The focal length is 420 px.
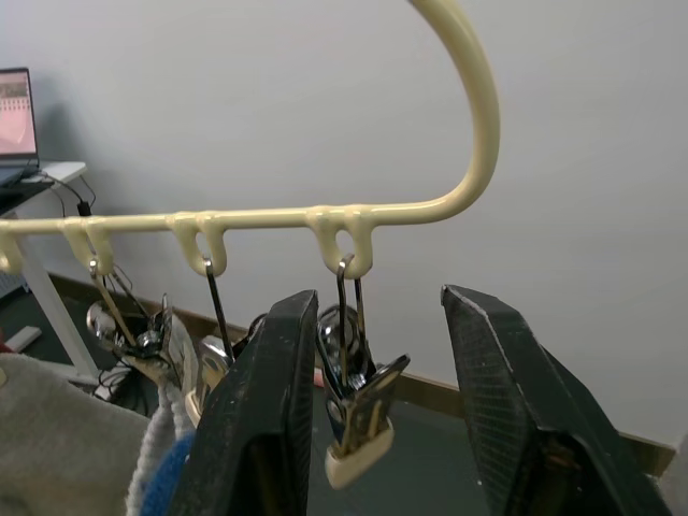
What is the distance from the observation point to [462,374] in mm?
91

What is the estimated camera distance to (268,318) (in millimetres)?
82

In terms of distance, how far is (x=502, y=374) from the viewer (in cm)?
6.9

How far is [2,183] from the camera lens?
90.8 cm

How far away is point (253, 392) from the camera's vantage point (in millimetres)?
64

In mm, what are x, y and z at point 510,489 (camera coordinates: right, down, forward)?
(26, 37, 66)

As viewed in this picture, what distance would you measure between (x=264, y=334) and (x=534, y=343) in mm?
47

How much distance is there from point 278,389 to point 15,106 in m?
1.246

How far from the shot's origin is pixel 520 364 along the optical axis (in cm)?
6.8

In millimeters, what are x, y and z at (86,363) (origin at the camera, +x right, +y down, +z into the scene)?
(-660, 278, 1059)

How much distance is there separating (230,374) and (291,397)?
1.2 cm

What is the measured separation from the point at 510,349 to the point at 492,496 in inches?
1.02

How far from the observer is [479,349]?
0.264 ft

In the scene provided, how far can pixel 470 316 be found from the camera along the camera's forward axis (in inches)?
3.43

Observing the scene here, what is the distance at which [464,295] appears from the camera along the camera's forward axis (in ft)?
0.318

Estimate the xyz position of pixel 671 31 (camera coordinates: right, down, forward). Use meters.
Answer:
(0.438, -0.300, 0.559)
